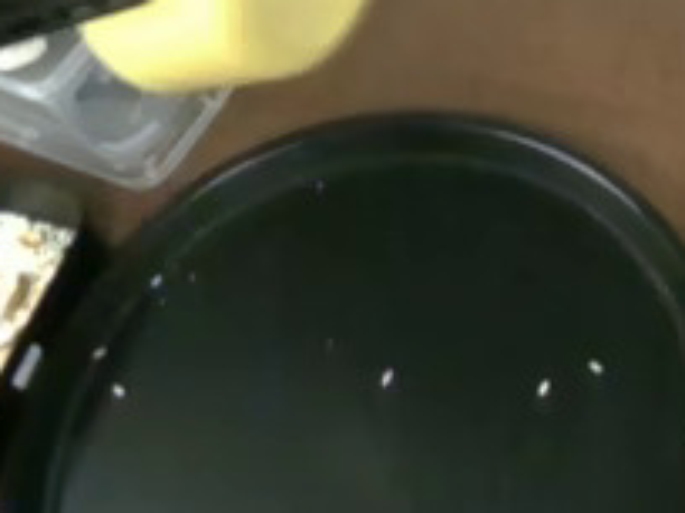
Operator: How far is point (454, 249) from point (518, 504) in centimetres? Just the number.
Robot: 13.5
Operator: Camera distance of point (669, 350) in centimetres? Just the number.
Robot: 50.0
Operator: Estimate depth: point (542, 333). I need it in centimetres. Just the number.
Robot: 52.6
